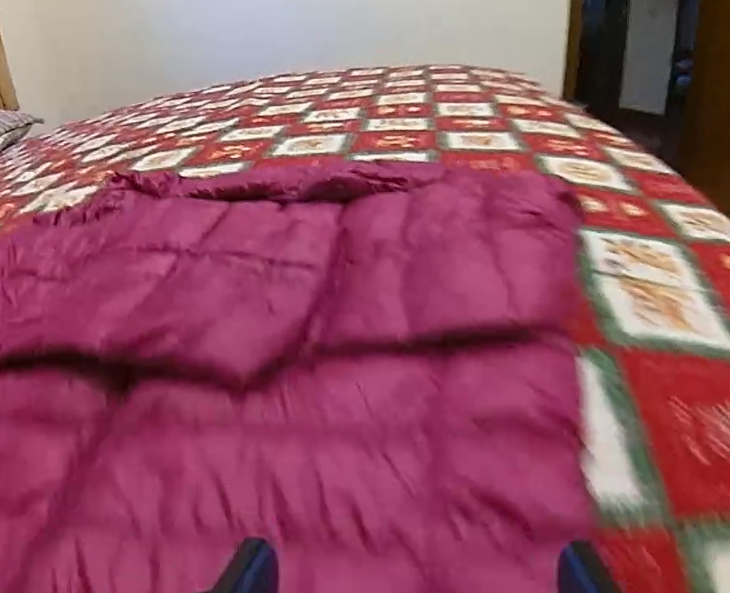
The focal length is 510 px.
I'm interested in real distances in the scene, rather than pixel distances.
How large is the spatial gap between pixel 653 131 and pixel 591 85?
56.1cm

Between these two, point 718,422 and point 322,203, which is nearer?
point 718,422

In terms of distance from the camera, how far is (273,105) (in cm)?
86.5

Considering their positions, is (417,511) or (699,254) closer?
(417,511)

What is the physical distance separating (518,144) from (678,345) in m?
0.371

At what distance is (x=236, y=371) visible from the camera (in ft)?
0.641

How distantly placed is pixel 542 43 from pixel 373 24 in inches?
29.48

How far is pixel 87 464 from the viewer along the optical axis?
175 millimetres

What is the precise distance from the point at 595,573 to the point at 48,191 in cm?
79.5

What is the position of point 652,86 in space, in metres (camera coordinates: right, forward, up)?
(2.122, 3.270, 1.786)

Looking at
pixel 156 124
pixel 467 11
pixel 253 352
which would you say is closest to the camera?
pixel 253 352

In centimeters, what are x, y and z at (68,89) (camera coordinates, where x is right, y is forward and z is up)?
(-138.6, 196.0, 106.1)

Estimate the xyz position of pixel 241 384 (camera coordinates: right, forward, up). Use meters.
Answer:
(-0.049, 0.194, -0.033)

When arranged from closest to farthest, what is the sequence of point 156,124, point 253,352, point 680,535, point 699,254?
point 680,535, point 253,352, point 699,254, point 156,124

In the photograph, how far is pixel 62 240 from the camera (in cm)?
31.9

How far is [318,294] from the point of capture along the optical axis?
0.753 ft

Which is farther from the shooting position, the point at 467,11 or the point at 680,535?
the point at 467,11

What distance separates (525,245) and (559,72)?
2.297m

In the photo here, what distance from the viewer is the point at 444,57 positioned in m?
2.077

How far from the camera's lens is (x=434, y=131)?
1.952ft

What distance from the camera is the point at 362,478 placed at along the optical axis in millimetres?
157

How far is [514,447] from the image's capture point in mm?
158

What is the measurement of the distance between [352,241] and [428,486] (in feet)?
0.490
